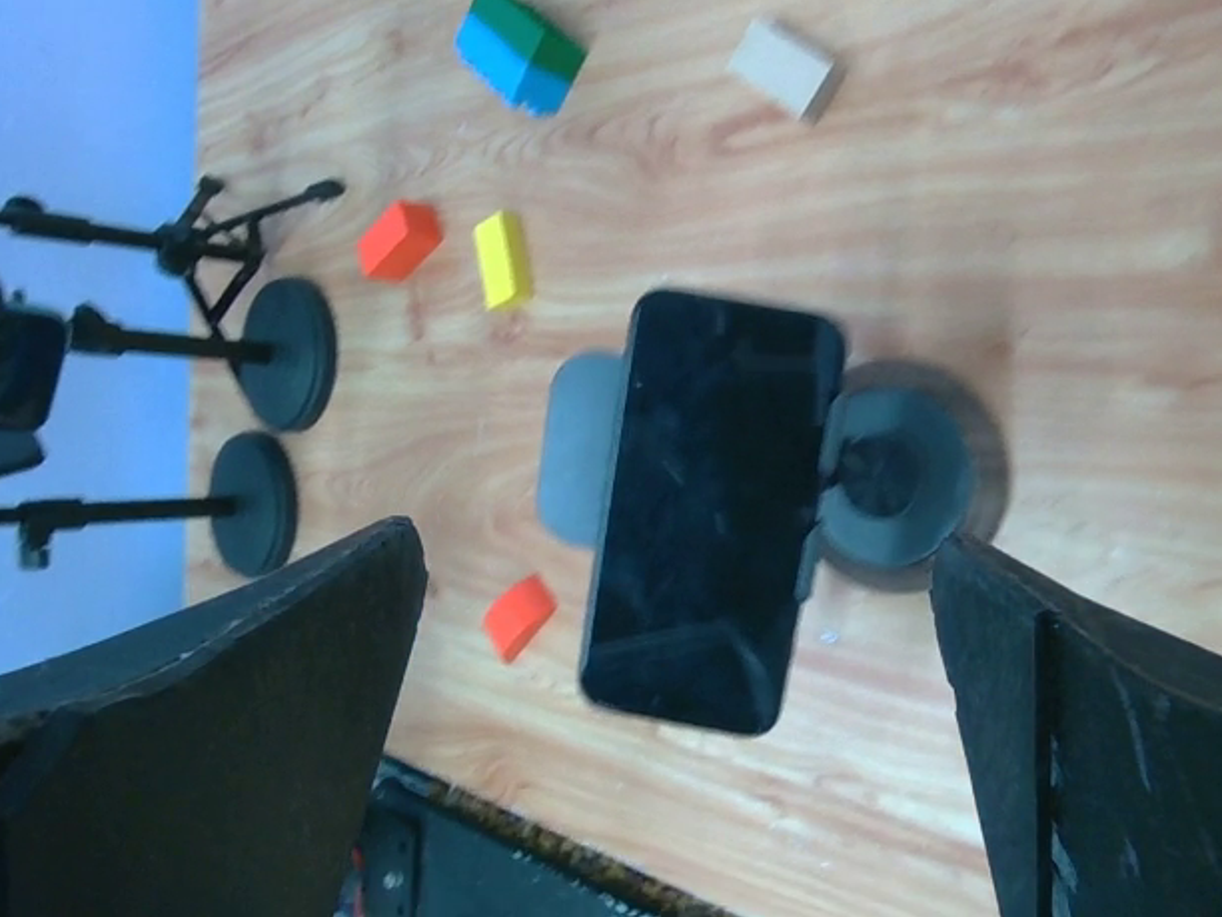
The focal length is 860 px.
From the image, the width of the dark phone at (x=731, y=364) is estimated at 6.8 centimeters.
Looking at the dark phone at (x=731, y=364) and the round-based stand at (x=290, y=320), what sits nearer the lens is the dark phone.
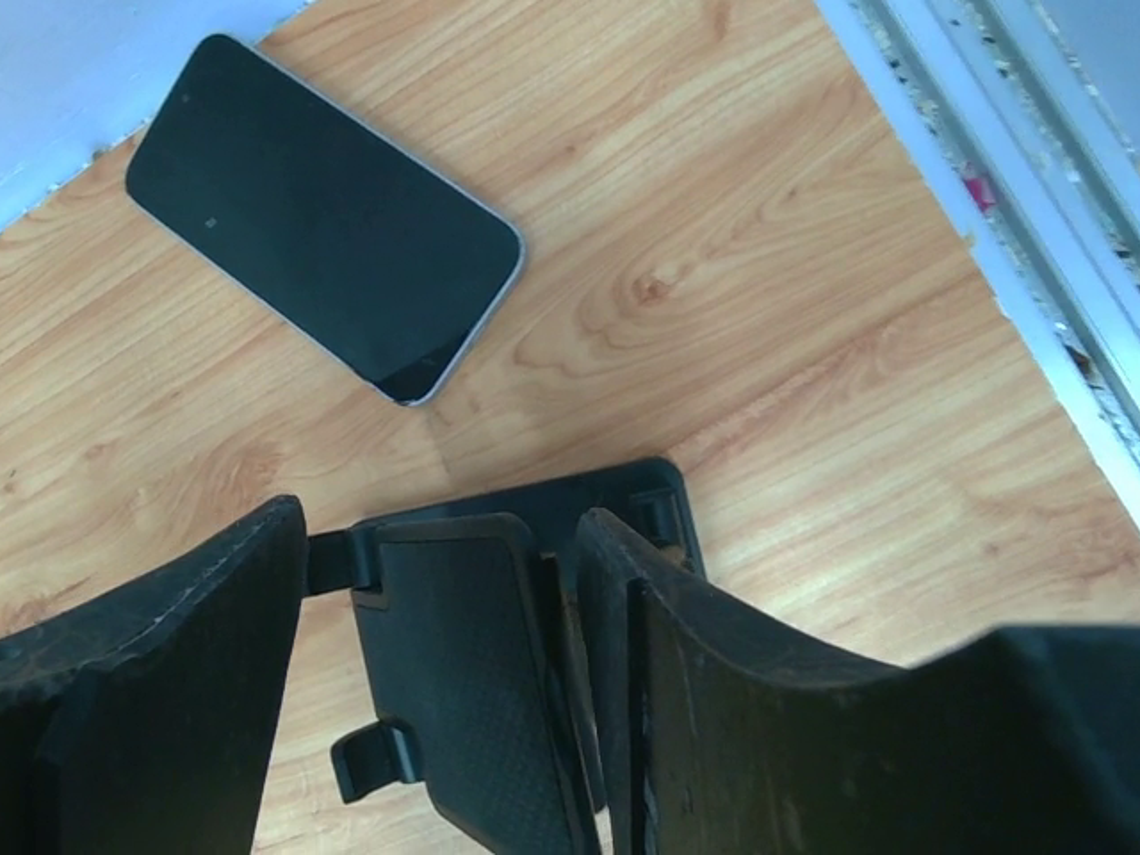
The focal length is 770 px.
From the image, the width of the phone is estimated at 7.1 centimeters.
